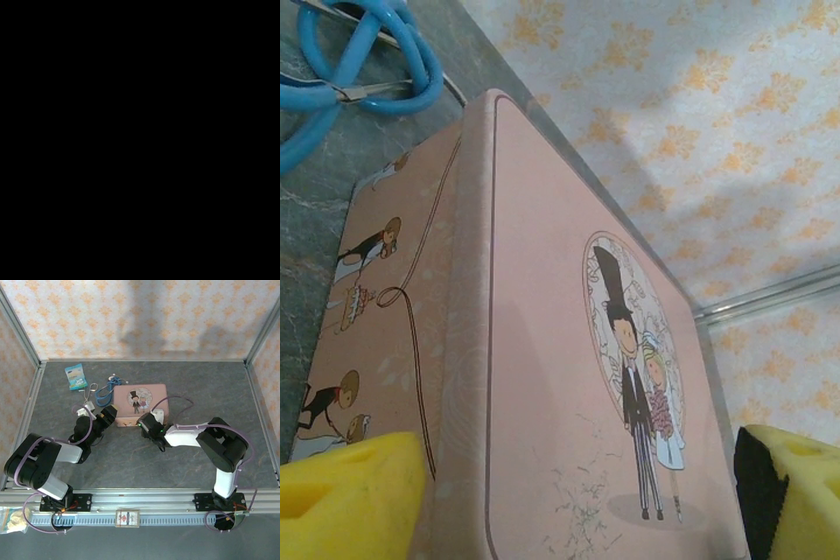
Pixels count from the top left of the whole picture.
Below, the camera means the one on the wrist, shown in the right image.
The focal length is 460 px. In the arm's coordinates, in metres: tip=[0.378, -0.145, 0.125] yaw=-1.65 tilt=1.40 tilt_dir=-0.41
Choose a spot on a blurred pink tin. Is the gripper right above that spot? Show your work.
Blurred pink tin: at (561, 352)
Spot straight below the gripper: (486, 473)
Offset right in the picture ~ 0.026 m
Offset up in the picture ~ 0.048 m
Picture right, in the arm's axes = (cos(yaw), sin(yaw)) = (cos(-1.65), sin(-1.65)) = (-0.079, -0.997)
Picture up, in the arm's axes = (-sin(yaw), cos(yaw)) = (0.997, -0.079)
Move = offset right * picture right + offset up * picture up = 0.026 * (-0.079, -0.997) + 0.048 * (0.997, -0.079) = (0.046, -0.030) m
New position = tip + move = (0.378, -0.145) + (0.046, -0.030) = (0.424, -0.175) m
Length of the move = sqrt(0.046**2 + (-0.030)**2) = 0.055 m
Lined up (within 0.02 m)? 0.055 >= 0.02, so no
